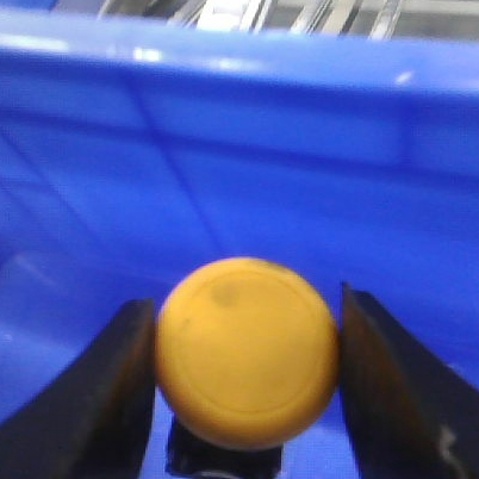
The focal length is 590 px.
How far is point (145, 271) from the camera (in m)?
0.278
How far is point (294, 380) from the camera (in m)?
0.108
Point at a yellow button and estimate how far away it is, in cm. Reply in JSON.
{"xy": [246, 342], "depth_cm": 11.2}
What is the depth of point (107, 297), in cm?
28.4
